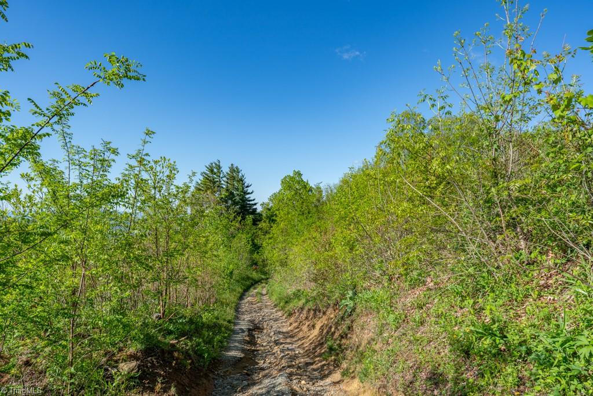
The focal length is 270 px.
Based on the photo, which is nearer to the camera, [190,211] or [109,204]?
[109,204]

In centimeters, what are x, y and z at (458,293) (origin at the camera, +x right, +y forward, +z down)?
(359, 591, 210)

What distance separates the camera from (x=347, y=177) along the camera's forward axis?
42.6 ft

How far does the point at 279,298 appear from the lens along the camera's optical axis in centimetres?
1888

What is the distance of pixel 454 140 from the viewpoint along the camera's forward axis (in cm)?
605

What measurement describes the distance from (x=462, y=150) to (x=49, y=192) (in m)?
8.31

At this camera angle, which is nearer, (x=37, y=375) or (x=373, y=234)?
(x=37, y=375)

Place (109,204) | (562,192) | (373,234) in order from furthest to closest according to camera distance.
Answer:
(373,234)
(109,204)
(562,192)

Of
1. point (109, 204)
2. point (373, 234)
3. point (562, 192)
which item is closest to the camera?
point (562, 192)

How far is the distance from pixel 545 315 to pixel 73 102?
300 inches

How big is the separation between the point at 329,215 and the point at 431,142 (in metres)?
8.58

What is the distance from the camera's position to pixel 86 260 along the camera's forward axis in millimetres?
5020

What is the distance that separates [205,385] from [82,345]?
3706 mm

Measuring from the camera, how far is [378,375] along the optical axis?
237 inches

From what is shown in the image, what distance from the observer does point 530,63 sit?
3320mm

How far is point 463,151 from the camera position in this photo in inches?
233

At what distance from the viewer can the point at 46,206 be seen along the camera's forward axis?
4766 mm

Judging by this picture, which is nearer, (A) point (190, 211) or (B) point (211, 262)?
(A) point (190, 211)

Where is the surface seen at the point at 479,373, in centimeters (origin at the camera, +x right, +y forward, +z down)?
(295, 430, 283)

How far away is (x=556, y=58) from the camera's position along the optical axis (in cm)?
325

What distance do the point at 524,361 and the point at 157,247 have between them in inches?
344

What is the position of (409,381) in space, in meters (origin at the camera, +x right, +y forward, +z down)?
(2.23, 5.27, 3.61)

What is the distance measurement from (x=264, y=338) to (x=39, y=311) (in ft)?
31.0
